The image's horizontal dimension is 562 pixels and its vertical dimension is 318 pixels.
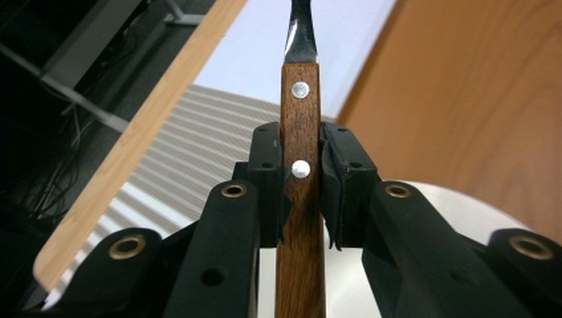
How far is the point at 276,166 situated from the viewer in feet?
0.272

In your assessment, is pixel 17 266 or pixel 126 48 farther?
pixel 126 48

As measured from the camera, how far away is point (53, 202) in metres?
1.405

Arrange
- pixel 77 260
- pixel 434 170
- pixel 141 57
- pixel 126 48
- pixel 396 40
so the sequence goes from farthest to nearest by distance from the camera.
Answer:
pixel 126 48, pixel 141 57, pixel 77 260, pixel 396 40, pixel 434 170

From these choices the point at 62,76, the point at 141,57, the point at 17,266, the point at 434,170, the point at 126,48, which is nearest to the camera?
the point at 434,170

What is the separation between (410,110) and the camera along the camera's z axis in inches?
9.98

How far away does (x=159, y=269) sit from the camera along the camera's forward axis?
0.205 ft

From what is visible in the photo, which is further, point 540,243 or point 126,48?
point 126,48

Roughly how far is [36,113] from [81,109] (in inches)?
9.02

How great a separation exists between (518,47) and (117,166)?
0.475m

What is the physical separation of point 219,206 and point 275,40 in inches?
13.56

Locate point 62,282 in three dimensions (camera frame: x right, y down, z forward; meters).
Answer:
(-0.244, 0.140, 0.320)

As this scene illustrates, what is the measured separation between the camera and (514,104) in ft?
0.732

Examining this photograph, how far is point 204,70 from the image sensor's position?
40.0 cm

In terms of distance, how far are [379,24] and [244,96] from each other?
0.568ft

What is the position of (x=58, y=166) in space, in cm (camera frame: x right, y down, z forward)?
(-118.0, 4.2, 152.1)

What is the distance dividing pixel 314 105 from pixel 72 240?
408 mm

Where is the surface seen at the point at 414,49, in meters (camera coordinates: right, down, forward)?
(0.132, -0.107, 0.281)

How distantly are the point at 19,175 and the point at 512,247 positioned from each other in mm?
1910

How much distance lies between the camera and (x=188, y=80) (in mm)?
423

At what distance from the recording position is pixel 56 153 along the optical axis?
4.797 ft

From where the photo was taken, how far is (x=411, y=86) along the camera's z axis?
264 millimetres

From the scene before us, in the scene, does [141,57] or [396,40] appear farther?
[141,57]
